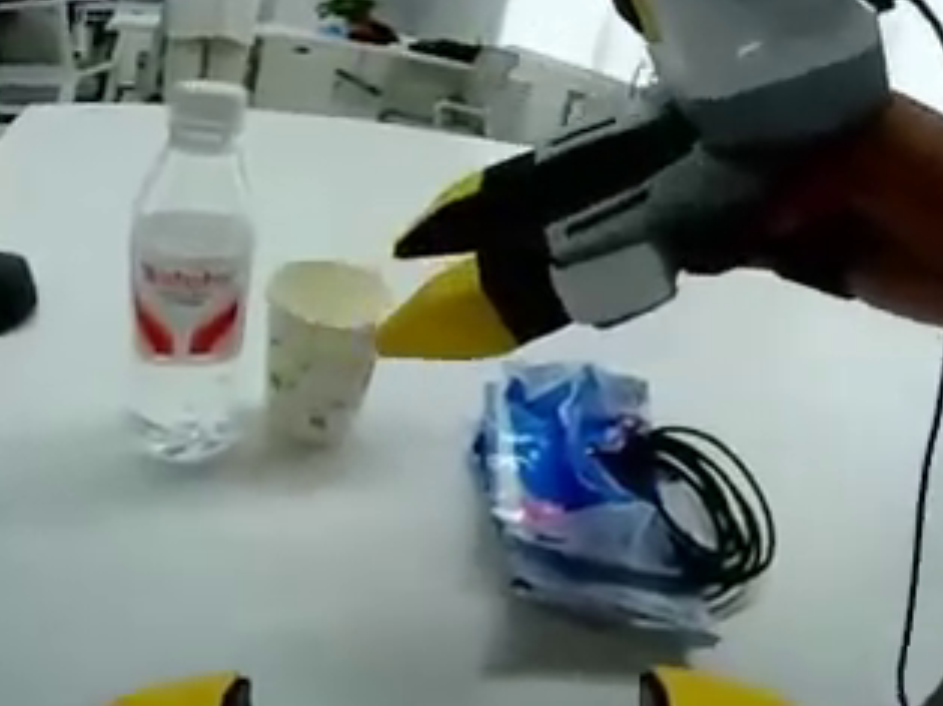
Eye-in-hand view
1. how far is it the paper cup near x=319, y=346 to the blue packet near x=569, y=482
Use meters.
Roughly 0.140 meters.
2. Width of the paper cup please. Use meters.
Roughly 0.054 meters.
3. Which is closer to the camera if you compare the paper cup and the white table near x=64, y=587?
The white table.
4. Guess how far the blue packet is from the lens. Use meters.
Roughly 0.317 meters.
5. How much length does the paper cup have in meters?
Roughly 0.100 meters.
